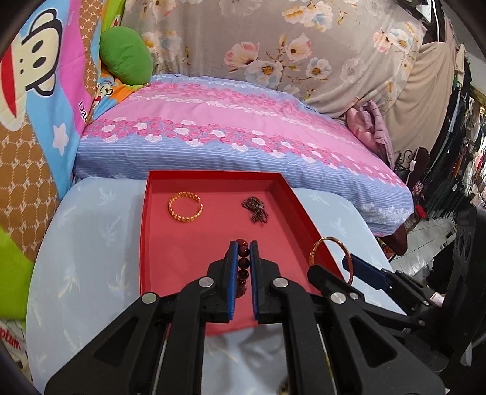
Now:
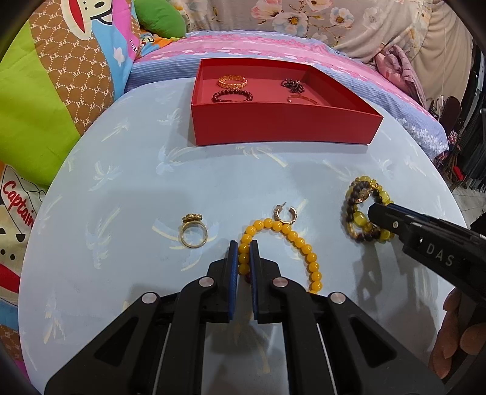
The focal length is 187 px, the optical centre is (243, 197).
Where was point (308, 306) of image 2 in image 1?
on the gripper
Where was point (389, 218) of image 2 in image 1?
moved
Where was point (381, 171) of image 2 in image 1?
hidden
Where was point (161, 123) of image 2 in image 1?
[111, 290]
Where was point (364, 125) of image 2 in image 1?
hidden
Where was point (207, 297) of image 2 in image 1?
on the gripper
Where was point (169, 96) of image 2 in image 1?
[114, 228]
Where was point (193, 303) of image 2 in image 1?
on the gripper
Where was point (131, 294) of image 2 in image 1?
out of view
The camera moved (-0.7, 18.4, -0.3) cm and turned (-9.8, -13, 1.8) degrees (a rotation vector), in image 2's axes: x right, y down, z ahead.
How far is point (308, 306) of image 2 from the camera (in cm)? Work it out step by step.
In image 1: it moves with the camera, so can't triangulate
Estimated depth ≈ 6.1 cm
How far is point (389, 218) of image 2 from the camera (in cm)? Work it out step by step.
In image 1: it moved, so can't triangulate
Estimated depth ≈ 11.2 cm
